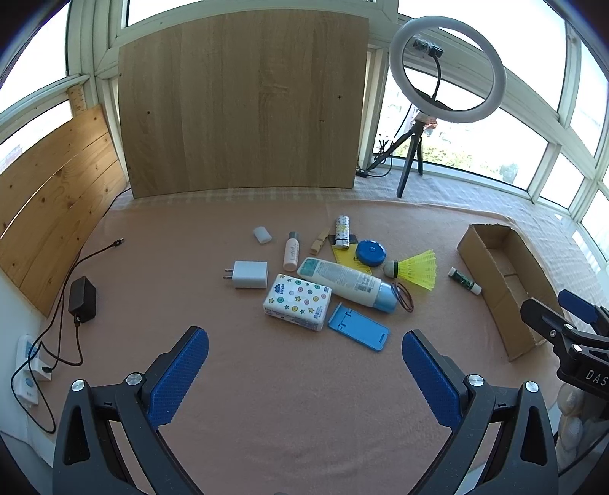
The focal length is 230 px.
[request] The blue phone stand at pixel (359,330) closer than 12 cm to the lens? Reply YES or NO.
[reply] NO.
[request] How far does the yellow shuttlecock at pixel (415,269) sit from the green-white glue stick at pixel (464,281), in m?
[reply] 0.116 m or so.
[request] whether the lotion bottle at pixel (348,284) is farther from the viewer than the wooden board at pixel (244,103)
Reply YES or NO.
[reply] NO.
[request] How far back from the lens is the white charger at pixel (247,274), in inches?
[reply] Looks like 12.2 in.
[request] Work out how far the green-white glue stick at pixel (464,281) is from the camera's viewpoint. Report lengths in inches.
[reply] 13.2 in, roughly.
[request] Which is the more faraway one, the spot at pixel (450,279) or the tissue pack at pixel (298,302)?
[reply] It's the spot at pixel (450,279).
